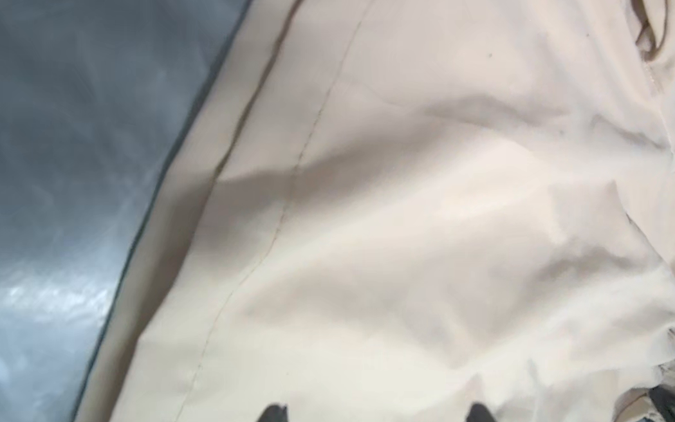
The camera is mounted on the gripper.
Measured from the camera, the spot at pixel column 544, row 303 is 9.7 inches away.
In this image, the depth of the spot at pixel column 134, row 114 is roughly 5.0 inches.
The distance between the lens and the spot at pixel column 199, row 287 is 6.0 inches.
